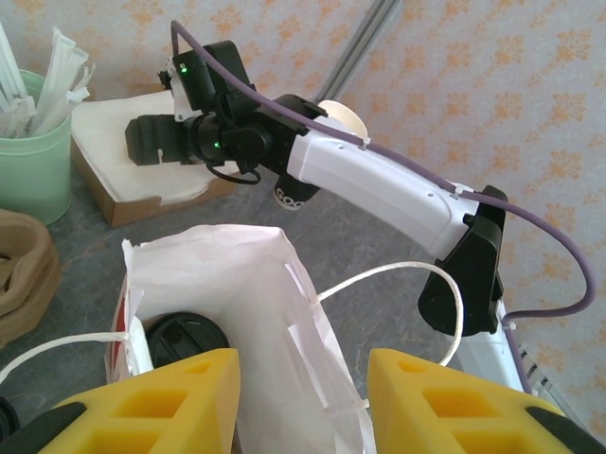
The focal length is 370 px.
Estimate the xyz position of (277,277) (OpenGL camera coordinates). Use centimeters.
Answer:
(-1.7, -4.0, -30.1)

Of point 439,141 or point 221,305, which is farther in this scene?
point 439,141

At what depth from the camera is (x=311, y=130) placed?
357 millimetres

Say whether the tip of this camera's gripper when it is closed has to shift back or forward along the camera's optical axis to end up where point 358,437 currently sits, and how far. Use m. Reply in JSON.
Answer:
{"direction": "forward", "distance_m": 0.151}

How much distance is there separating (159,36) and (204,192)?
0.880 ft

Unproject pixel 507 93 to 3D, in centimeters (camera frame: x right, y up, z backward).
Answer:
(38.2, 24.7, -67.6)

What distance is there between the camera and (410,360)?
0.082m

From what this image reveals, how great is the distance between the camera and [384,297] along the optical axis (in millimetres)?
669

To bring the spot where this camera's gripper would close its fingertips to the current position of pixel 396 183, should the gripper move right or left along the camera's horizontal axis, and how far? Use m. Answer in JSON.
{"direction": "right", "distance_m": 0.086}

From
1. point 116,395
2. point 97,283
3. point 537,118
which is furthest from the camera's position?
point 537,118

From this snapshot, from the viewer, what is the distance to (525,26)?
63.1 cm

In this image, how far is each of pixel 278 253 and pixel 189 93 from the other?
0.216m

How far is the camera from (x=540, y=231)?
68.9 centimetres

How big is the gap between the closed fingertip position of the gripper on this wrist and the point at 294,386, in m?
0.232

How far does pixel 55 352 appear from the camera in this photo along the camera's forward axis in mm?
401

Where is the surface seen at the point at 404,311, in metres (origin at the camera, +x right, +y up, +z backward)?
(0.192, -0.151, -0.671)

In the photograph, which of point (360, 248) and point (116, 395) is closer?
point (116, 395)

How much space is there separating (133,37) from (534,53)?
66.5 centimetres

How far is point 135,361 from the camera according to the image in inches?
7.82

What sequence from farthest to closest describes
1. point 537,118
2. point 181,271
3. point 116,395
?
point 537,118 → point 181,271 → point 116,395

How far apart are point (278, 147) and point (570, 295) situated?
2.085 ft

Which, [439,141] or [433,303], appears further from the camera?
[439,141]

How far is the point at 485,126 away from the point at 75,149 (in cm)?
70.8

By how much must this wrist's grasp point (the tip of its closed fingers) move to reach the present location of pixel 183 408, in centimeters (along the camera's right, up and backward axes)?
(-2.1, 0.4, 3.1)

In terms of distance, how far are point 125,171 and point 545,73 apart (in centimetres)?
69.6

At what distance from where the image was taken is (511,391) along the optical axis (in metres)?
0.069

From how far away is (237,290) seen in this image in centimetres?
34.6
